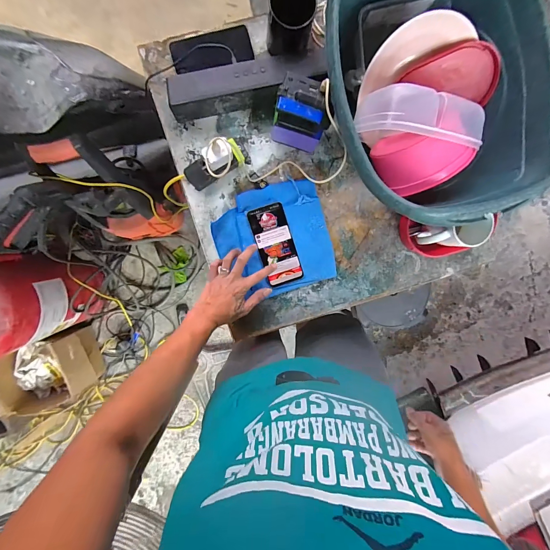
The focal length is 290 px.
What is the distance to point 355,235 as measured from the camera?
62.5 cm

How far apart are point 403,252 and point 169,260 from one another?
1013 mm

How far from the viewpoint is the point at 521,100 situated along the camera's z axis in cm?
49.7

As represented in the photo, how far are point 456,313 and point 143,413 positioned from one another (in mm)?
1552

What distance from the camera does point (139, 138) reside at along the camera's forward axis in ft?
3.65

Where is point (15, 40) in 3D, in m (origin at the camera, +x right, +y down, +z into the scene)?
(-0.496, -0.448, 0.546)

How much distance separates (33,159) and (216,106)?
0.42m

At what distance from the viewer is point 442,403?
46.24 inches

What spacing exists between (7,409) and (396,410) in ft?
4.64

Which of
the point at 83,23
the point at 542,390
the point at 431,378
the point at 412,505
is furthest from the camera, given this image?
the point at 431,378

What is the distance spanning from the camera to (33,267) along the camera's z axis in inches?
35.03

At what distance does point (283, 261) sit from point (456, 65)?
47.0 cm

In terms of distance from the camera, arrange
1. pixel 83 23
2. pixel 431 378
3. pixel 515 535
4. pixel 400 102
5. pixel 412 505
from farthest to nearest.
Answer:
pixel 431 378 > pixel 83 23 > pixel 515 535 > pixel 400 102 > pixel 412 505

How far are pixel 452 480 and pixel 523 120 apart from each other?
63.5cm

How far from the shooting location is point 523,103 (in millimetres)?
497

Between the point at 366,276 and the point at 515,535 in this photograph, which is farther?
the point at 515,535

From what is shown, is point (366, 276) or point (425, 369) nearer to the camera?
point (366, 276)

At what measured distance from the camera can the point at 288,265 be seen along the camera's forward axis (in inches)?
23.54

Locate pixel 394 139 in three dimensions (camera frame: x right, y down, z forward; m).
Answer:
(0.220, -0.252, 0.529)

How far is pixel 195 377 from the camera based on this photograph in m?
1.34

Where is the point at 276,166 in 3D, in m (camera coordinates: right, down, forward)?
(0.003, -0.225, 0.592)

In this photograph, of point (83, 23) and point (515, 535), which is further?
point (83, 23)

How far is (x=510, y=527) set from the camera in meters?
0.77
